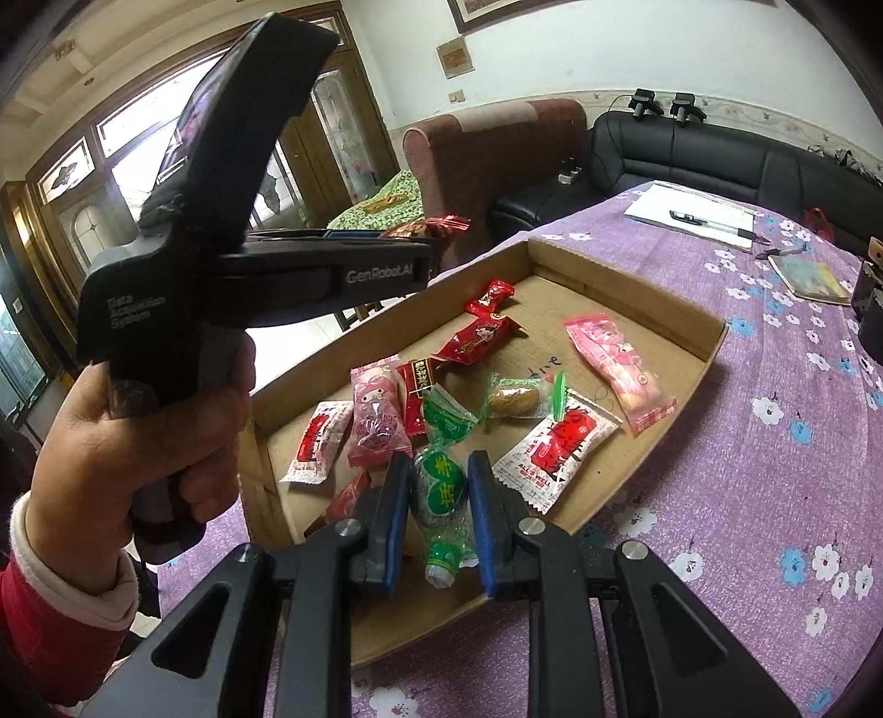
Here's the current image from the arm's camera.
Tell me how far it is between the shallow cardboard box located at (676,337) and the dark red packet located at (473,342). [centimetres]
15.3
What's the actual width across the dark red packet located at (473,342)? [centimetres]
2.5
